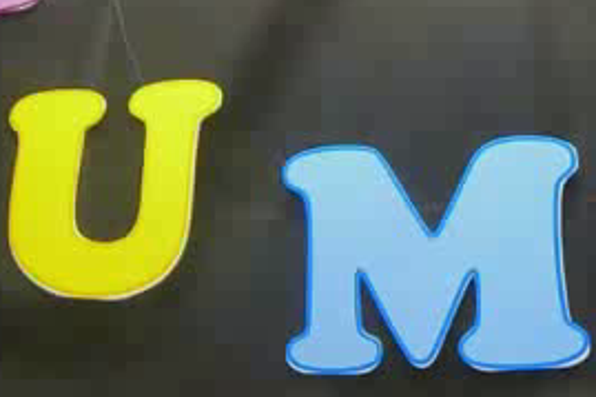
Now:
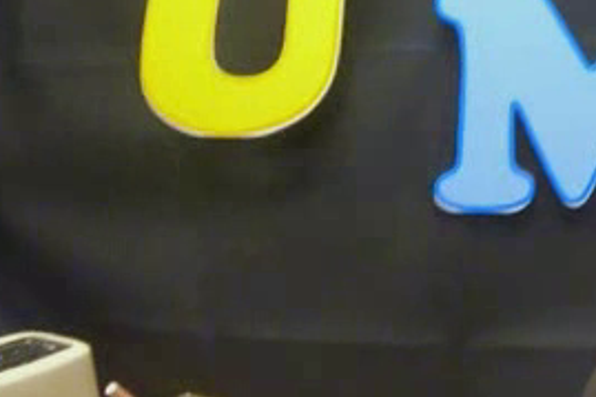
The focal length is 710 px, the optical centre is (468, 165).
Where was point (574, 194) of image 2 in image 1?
[421, 355]
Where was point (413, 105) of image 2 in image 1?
[265, 269]
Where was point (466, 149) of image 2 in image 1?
[315, 315]
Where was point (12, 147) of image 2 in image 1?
out of view
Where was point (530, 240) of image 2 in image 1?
[383, 396]
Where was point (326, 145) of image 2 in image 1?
[185, 305]
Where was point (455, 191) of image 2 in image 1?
[305, 355]
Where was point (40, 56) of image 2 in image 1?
out of view
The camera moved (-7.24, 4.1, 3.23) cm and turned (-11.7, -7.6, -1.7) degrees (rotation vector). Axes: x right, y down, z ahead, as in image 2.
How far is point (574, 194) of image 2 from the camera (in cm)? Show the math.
Same point in image 1: (421, 355)
Lens distortion: too large to triangulate
Estimated depth: about 77.8 cm
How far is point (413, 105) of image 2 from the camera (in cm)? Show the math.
Same point in image 1: (265, 269)
Lens distortion: too large to triangulate
Estimated depth: about 81.9 cm
